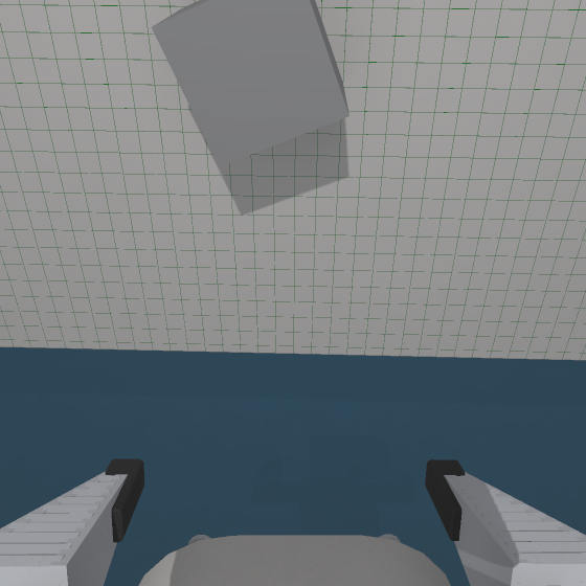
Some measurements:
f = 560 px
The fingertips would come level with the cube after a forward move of six centimetres.
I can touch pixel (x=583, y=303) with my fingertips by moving sixteen centimetres to the right, one centimetre up and fourteen centimetres forward.
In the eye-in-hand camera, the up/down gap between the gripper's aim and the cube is twelve centimetres up.
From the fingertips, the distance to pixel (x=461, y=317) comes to seventeen centimetres.
